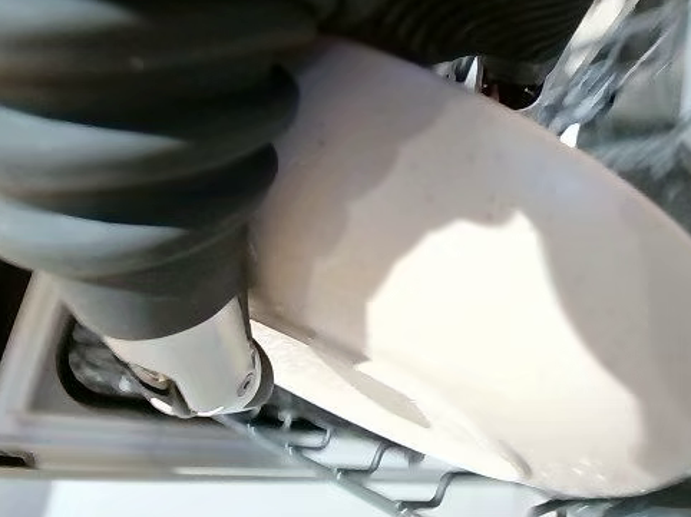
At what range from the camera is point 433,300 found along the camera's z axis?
0.338 ft

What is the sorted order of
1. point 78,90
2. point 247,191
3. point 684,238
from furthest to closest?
point 684,238 > point 247,191 > point 78,90

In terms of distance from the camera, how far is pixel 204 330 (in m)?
0.092

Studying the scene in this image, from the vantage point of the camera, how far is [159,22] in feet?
0.148

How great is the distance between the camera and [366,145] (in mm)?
89

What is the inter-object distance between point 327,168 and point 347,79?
1.6 cm

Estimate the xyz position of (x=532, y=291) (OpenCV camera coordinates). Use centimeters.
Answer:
(4.0, 0.7, 9.6)

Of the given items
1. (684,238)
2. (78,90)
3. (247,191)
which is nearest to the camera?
(78,90)

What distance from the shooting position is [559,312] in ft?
0.327

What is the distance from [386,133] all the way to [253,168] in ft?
0.101

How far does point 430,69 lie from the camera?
0.095m

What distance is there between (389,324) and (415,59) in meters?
0.056

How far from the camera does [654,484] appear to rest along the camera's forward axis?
0.370 feet

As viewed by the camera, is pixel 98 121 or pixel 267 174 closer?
pixel 98 121

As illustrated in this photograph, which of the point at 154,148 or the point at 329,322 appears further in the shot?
the point at 329,322

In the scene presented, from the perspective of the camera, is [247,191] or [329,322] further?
[329,322]

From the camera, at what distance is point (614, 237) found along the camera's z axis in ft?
0.305

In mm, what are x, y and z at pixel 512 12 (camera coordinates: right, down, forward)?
(32, -47, 92)

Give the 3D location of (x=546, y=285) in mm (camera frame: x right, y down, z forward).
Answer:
(43, 6, 96)

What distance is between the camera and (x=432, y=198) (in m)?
0.093

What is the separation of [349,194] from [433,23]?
1.37 inches
